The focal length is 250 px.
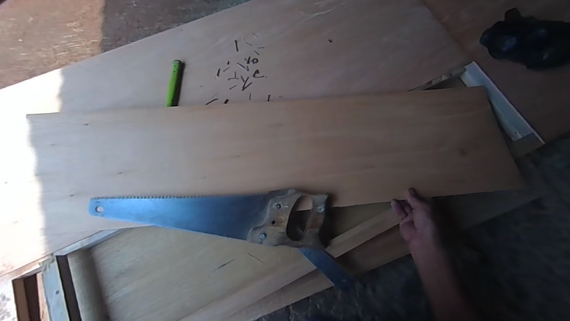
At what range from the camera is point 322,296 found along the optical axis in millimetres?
578

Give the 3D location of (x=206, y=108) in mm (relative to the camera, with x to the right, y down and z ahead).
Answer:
(-193, -128, 606)

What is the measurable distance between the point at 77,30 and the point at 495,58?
1.282 meters

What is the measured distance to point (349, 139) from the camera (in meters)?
0.592

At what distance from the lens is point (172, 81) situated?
64.7 centimetres

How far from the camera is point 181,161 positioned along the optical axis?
58.2 cm

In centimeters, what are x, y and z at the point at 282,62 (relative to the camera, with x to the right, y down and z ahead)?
(-0.6, -27.1, 68.3)

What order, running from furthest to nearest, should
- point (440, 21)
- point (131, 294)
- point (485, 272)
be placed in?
point (440, 21) → point (485, 272) → point (131, 294)

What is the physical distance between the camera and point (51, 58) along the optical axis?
783 millimetres

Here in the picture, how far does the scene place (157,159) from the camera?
1.914 ft

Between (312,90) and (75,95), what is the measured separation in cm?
61.4

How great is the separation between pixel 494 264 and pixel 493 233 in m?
0.076

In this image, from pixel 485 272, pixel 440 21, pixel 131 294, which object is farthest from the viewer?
pixel 440 21

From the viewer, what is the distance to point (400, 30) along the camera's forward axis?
2.311 ft

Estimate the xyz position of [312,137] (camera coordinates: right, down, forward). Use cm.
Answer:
(6.7, -5.5, 59.8)

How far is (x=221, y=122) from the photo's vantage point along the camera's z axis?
597 mm

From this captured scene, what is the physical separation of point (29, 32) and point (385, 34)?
1.121 meters

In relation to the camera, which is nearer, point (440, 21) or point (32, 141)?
point (32, 141)

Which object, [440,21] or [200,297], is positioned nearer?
[200,297]

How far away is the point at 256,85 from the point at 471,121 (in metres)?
0.553

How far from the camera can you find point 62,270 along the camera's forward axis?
50.9cm

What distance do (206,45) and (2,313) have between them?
744 millimetres

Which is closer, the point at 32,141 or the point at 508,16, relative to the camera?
the point at 32,141
